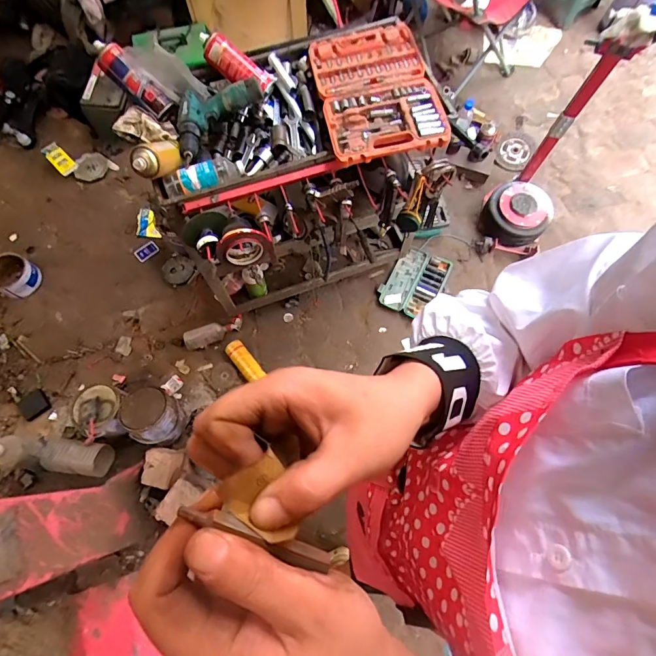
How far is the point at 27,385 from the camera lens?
1445mm

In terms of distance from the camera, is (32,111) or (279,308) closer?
(279,308)

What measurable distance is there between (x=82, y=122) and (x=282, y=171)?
4.394ft

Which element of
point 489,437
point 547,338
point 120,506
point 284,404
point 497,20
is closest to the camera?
point 284,404

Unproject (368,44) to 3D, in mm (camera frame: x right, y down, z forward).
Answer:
(92, -647, 925)

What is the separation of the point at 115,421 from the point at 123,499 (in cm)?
23.9

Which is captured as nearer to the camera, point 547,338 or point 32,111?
point 547,338

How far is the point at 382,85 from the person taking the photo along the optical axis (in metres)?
0.890

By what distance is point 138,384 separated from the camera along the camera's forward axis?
1.441 metres

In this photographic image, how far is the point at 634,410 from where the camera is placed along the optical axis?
19.9 cm

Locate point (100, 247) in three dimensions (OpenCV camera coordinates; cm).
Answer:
(-90.3, -31.7, 160.6)

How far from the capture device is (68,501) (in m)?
0.961

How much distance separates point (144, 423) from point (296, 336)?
58.7 centimetres

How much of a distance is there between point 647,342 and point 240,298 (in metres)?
1.317

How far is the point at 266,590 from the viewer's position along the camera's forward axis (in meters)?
0.161

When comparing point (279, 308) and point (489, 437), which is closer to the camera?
point (489, 437)

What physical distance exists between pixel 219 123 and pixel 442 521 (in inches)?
36.57

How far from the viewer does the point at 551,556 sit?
0.719 feet

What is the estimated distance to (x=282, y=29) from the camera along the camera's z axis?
1614 millimetres

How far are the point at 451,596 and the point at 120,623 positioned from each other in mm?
1352

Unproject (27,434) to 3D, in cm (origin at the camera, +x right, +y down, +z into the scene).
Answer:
(-102.6, 36.4, 138.1)

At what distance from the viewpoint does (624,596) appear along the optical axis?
189 millimetres

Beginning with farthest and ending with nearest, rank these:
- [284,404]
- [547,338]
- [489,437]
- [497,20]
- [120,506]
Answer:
[497,20] > [120,506] > [547,338] > [489,437] > [284,404]
